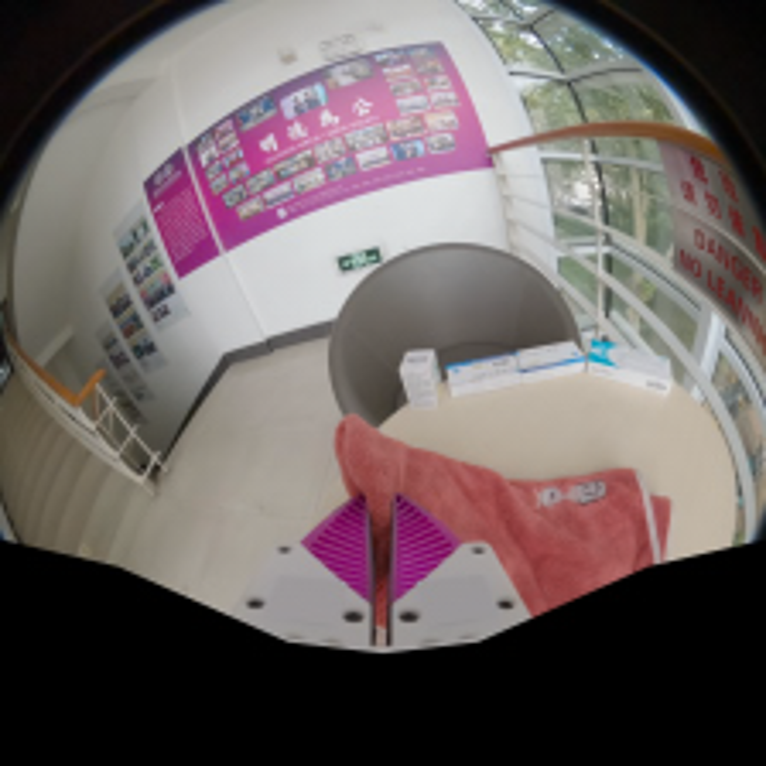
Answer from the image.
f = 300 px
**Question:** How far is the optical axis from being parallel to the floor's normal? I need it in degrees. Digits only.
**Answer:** 55

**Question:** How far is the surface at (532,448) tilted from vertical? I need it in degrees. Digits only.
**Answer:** 90

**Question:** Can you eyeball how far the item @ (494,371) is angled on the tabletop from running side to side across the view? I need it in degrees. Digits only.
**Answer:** 7

